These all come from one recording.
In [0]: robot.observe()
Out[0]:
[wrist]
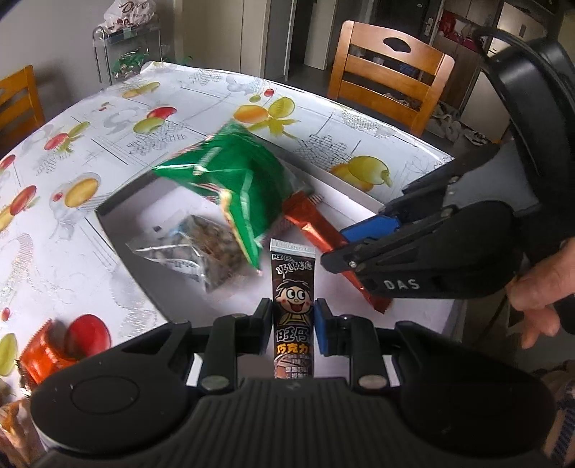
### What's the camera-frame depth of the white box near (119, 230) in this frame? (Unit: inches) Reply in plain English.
Its depth is about 8.7 inches.

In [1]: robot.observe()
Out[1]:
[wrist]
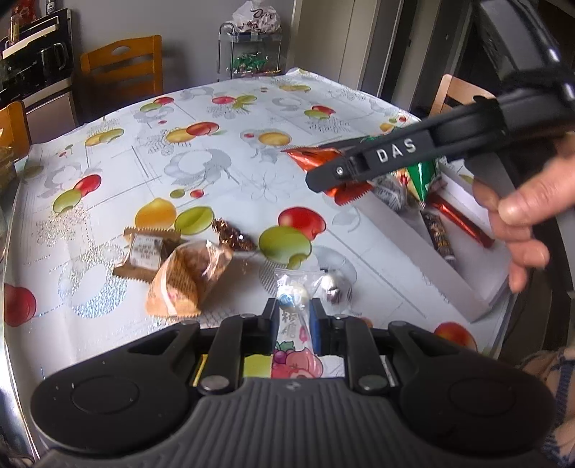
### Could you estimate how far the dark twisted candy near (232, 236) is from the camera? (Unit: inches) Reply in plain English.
The dark twisted candy near (232, 236) sits about 10.3 inches away.

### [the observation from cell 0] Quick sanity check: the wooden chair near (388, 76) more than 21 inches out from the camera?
Yes.

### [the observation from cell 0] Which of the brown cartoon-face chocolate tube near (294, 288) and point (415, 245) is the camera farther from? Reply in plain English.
My answer is the brown cartoon-face chocolate tube near (294, 288).

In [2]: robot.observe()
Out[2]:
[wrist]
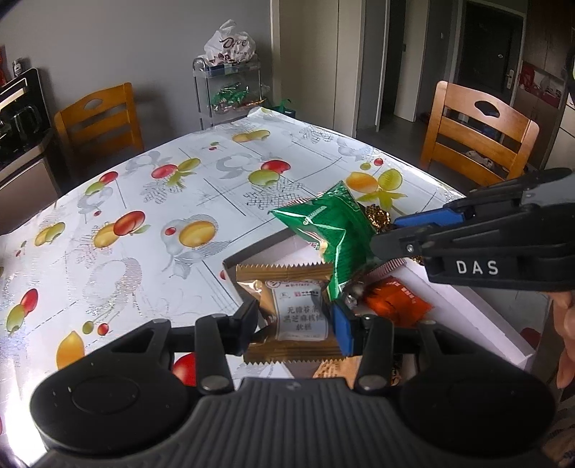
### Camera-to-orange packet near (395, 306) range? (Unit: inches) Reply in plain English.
9.3 inches.

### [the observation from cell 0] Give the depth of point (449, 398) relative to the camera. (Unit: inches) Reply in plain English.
1.9 inches from the camera.

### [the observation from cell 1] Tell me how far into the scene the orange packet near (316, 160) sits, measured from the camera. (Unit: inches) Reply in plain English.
The camera is 8.0 inches from the orange packet near (316, 160).

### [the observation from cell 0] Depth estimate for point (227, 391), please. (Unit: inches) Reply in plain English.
The depth is 2.3 inches.

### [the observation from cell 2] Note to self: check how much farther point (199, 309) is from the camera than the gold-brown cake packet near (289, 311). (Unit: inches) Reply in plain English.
Around 5.5 inches deeper.

